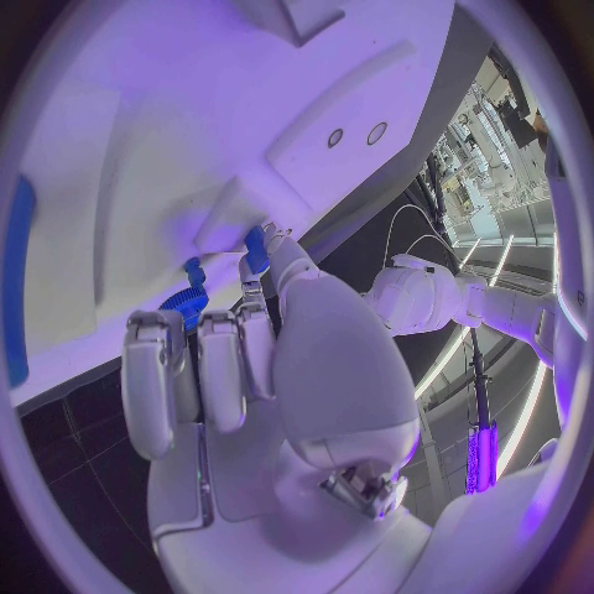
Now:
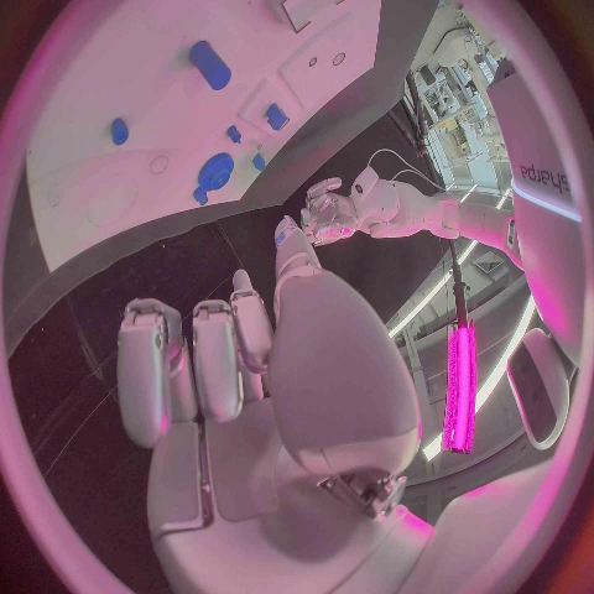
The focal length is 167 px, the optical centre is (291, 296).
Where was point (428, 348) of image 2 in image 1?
[440, 419]
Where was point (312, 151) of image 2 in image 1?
[322, 245]
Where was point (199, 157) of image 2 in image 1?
[147, 304]
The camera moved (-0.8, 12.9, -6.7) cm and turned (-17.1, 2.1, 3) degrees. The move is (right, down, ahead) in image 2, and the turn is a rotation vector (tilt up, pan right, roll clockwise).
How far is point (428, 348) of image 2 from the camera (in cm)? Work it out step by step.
In image 1: (440, 419)
Lens distortion: too large to triangulate
Estimated depth ~ 221.7 cm
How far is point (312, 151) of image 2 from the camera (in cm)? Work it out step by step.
In image 1: (322, 245)
Lens distortion: too large to triangulate
Estimated depth ~ 43.4 cm
